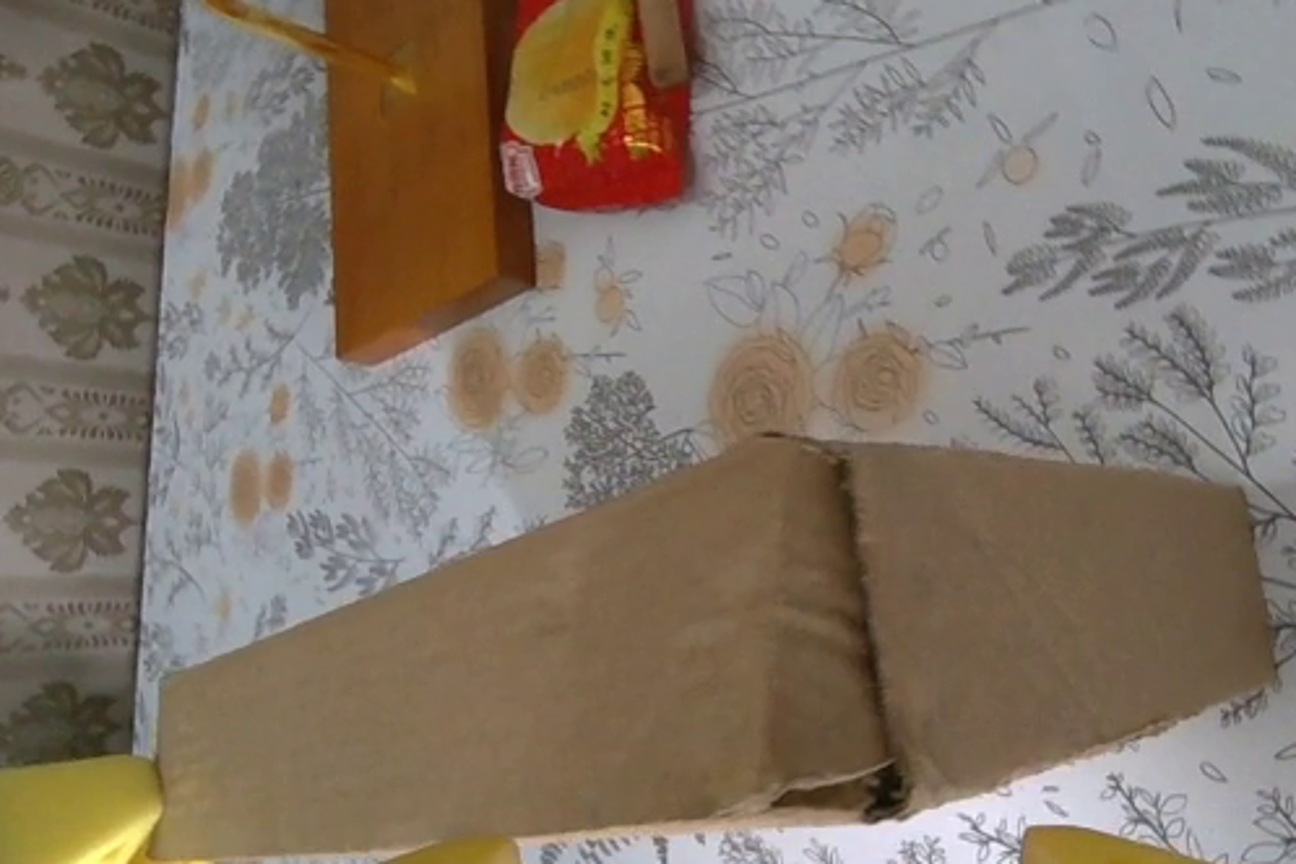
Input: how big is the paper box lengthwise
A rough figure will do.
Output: 22 centimeters.
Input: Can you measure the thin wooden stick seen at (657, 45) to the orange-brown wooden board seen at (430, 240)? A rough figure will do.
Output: 13 centimeters.
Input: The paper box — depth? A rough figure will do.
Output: 10 centimeters.
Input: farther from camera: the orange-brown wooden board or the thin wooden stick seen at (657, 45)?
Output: The orange-brown wooden board.
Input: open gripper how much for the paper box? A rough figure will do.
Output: 4 centimeters.
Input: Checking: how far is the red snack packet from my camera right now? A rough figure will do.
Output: 32 centimeters.
